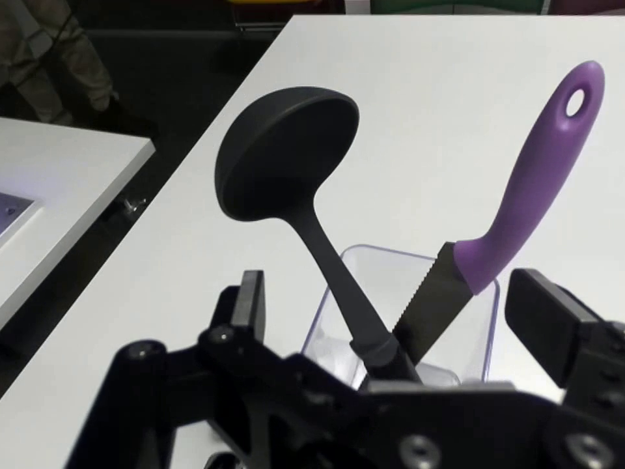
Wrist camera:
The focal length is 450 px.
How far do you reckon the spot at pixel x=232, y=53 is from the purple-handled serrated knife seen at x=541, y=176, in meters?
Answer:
2.458m
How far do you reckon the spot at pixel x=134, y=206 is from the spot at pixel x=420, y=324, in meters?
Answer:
0.574m
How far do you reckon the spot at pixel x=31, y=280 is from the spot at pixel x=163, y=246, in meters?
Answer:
0.169m
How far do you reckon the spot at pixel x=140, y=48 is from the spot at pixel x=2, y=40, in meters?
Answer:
1.117m
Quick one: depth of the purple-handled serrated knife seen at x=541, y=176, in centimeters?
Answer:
22.4cm
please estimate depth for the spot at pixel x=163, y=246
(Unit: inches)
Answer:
22.6in
